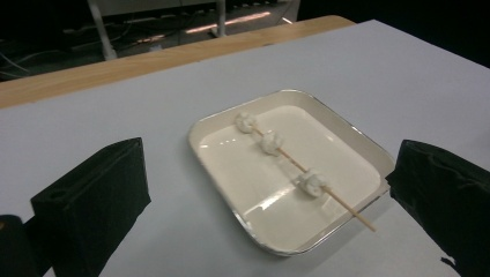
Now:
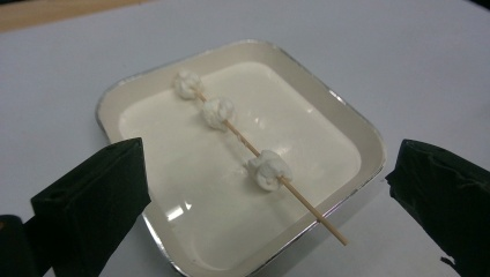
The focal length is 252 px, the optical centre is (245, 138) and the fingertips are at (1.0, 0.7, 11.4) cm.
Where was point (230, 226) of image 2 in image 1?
[288, 222]
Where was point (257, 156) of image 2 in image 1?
[304, 172]
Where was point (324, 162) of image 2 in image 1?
[352, 178]
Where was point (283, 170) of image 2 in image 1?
[325, 181]
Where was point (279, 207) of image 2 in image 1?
[322, 209]
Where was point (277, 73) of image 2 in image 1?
[310, 114]
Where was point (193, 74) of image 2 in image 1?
[251, 114]
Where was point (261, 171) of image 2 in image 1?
[310, 181]
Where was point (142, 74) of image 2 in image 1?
[215, 114]
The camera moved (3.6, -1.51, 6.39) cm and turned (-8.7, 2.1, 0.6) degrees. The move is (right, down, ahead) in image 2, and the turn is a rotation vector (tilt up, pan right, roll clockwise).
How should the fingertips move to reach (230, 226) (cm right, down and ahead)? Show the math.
Match in image 1: (288, 222)
Lens distortion: small
Corrected for the turn = (288, 222) rotated by (8.7, -2.1, -0.6) degrees = (278, 181)
Shift in x = 278 - 230 = 48 px
Pixels from centre = 278 - 245 = 33 px
Depth = (focal length * move right - pixels from centre * move ahead) / shift = (252 * 3.6 - 33 * 6.39) / 48 = (907.2 - 210.87) / 48 = 696.33 / 48 = 14.5 cm
Right of the camera = (x - centre x) * depth / focal length = (230 - 245) * 14.5 / 252 = -0.9 cm
Down from the camera = (y - centre y) * depth / focal length = (226 - 138) * 14.5 / 252 = 5.1 cm
From the fingertips = (right, down, depth) - fingertips = (-0.9, 5.1, 14.5) - (1.0, 0.7, 11.4) = (-1.9, 4.4, 3.1) cm
Is that point where the fingertips would close? no
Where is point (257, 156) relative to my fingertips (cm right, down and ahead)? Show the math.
Match in image 1: (304, 172)
Lens distortion: small
Corrected for the turn = (304, 172) rotated by (8.7, -2.1, -0.6) degrees = (294, 133)
Shift in x = 294 - 257 = 37 px
Pixels from centre = 294 - 245 = 49 px
Depth = (focal length * move right - pixels from centre * move ahead) / shift = (252 * 3.6 - 49 * 6.39) / 37 = (907.2 - 313.11) / 37 = 594.09 / 37 = 16.1 cm
Right of the camera = (x - centre x) * depth / focal length = (257 - 245) * 16.1 / 252 = 0.8 cm
Down from the camera = (y - centre y) * depth / focal length = (156 - 138) * 16.1 / 252 = 1.2 cm
From the fingertips = (right, down, depth) - fingertips = (0.8, 1.2, 16.1) - (1.0, 0.7, 11.4) = (-0.2, 0.5, 4.7) cm
Is that point where the fingertips would close? no
